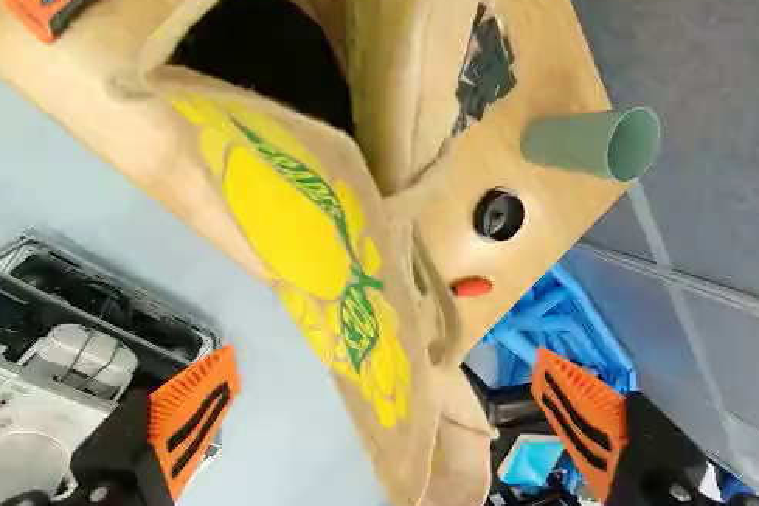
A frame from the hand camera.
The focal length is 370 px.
### Planning a pinch grasp on the green cup: how wide is it? A rough figure will do.
8cm

